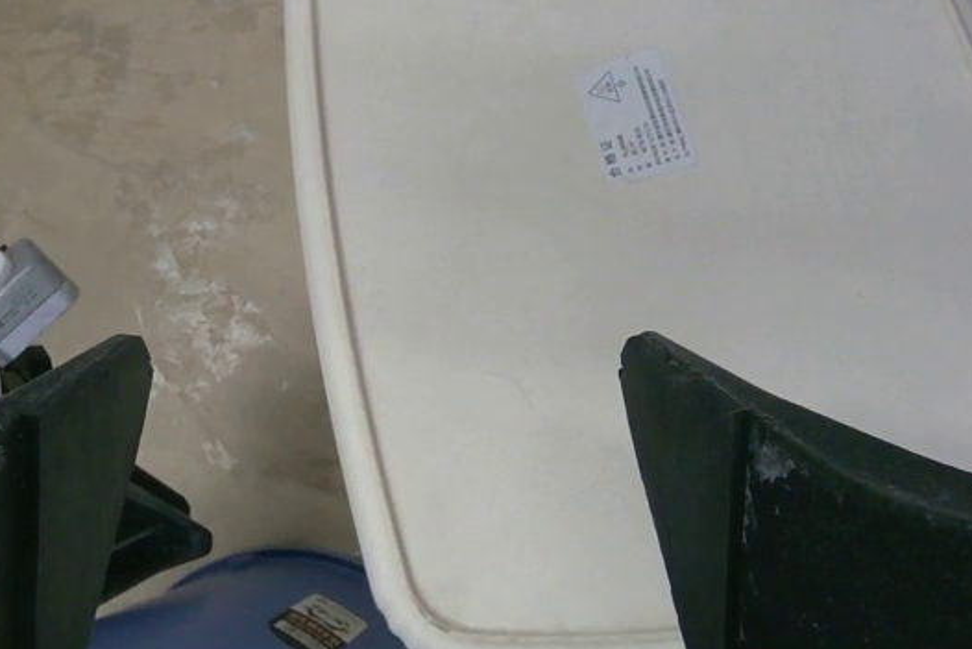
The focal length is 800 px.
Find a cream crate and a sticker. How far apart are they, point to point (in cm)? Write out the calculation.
Cream crate: pixel (703, 272), depth ≈ 26.4 cm
Sticker: pixel (634, 115), depth ≈ 28.4 cm
Difference in the image plane ≈ 5.8 cm
Depth difference = 28.4 - 26.4 = 2.0 cm
Total distance = sqrt(difference in the image plane^2 + depth difference^2) = sqrt(5.8^2 + 2.0^2) = 6.1 cm
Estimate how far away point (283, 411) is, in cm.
48.7
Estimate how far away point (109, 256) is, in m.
0.55
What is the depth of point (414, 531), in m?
0.26
